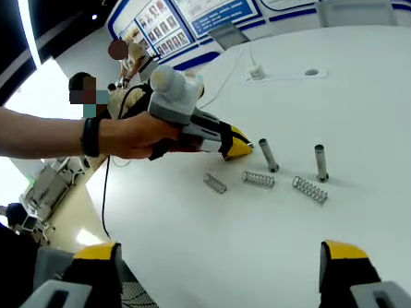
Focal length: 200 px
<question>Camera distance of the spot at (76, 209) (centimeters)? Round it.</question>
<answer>254 centimeters</answer>
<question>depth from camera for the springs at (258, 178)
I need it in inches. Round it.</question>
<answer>11 inches</answer>
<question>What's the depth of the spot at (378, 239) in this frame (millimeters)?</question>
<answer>127 millimeters</answer>
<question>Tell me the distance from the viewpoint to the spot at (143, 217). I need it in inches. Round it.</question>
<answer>14 inches</answer>
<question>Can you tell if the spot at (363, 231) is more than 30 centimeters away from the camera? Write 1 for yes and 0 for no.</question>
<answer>0</answer>
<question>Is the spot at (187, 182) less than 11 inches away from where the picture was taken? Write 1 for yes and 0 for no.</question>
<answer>0</answer>
